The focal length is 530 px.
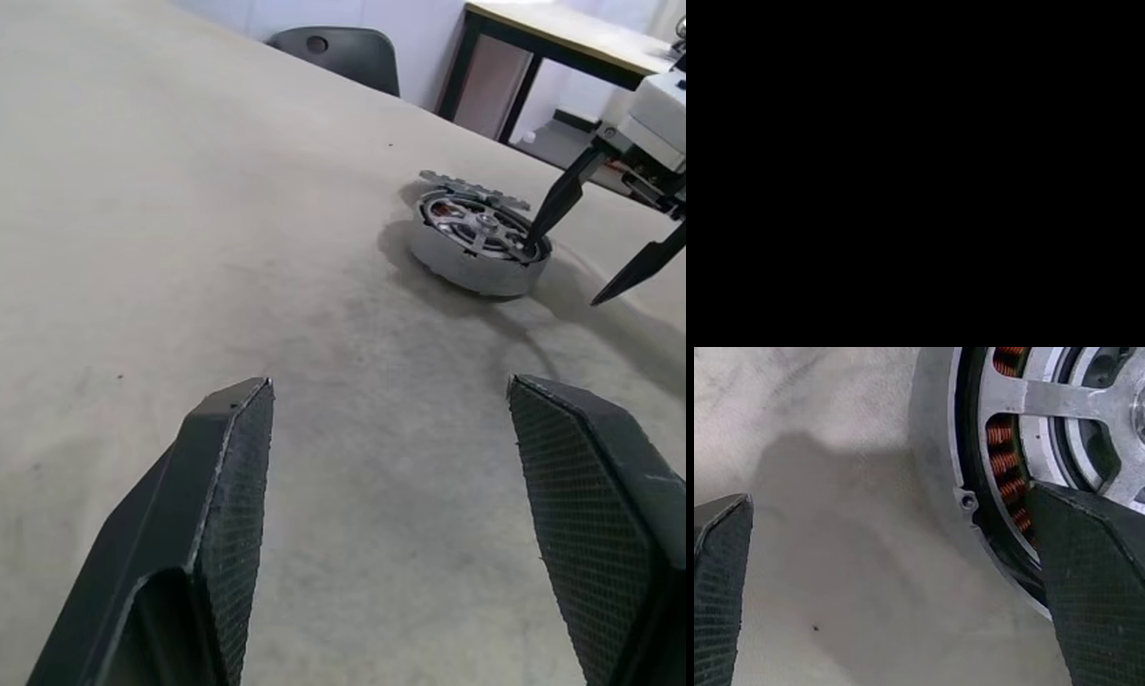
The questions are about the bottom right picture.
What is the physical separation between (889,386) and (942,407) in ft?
0.046

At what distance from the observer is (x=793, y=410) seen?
4.72 inches

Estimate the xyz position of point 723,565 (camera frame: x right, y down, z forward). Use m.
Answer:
(-0.030, 0.008, 0.079)

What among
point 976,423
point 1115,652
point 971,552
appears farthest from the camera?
point 971,552

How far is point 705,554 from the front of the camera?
0.071m

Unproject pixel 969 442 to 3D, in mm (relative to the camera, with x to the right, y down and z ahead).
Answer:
(11, -16, 114)

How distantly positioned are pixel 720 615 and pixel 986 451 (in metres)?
0.063

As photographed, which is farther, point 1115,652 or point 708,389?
point 708,389

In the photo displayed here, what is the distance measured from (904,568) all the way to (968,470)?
0.031 metres

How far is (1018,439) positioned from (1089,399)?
0.054 ft

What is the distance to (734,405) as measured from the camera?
0.116m

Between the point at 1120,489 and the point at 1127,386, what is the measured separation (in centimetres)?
2.2

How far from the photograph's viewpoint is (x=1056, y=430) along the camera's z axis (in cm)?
11.7

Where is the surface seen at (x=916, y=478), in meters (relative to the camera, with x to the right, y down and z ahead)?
(-0.001, -0.009, 0.130)

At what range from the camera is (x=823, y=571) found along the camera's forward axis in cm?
12.7

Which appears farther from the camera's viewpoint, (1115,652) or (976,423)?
(976,423)

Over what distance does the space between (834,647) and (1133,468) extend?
0.079 meters

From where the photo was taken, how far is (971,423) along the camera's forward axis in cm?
11.3

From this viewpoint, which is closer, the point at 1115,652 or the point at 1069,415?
the point at 1115,652

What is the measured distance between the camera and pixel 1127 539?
77 mm

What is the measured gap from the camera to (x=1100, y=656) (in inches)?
3.20

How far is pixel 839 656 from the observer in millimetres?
131

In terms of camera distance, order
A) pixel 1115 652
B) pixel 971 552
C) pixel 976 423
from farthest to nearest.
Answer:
pixel 971 552, pixel 976 423, pixel 1115 652
